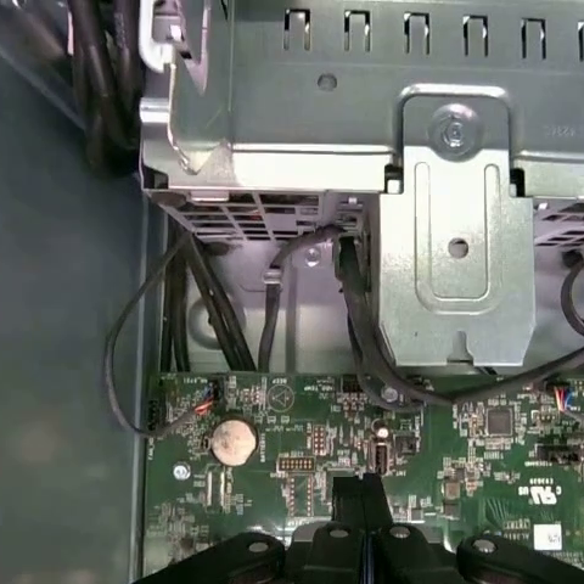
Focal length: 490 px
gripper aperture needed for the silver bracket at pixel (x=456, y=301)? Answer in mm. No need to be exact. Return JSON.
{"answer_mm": 48}
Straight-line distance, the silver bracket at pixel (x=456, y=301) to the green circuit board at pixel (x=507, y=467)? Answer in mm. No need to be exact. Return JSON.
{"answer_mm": 120}
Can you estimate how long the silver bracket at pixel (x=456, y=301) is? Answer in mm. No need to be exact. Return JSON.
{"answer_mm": 86}
